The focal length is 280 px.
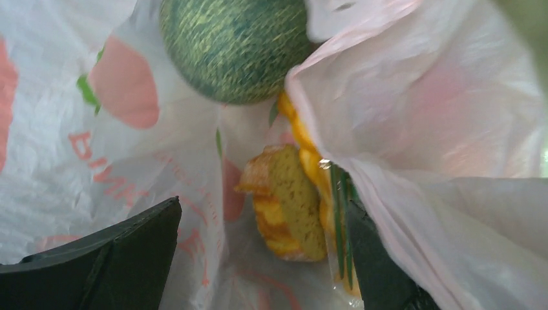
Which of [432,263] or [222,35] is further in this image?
[222,35]

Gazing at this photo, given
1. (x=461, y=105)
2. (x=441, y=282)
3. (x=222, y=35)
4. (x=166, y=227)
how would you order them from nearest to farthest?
(x=441, y=282)
(x=166, y=227)
(x=222, y=35)
(x=461, y=105)

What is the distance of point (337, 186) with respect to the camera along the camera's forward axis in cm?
24.4

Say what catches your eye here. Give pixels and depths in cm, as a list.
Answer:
- bread [287, 199]: 23.9 cm
- dark green round fruit [235, 45]: 18.8 cm

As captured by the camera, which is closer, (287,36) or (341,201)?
(287,36)

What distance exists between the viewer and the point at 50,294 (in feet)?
0.20

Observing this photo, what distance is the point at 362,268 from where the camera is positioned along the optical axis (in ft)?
0.39

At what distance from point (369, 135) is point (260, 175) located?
0.10 meters

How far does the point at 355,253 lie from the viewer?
4.95 inches

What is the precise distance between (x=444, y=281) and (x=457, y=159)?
0.647 ft

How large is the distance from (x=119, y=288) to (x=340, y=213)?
189 millimetres

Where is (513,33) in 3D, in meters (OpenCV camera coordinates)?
(0.164, -0.086, 0.191)

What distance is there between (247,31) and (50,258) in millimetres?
164

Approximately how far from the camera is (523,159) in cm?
20.3

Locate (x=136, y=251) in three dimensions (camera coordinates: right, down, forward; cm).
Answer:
(-5.0, 3.3, 9.7)

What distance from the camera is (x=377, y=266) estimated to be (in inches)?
3.92

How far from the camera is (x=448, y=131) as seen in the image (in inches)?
8.83

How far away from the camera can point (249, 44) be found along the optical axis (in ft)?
0.62
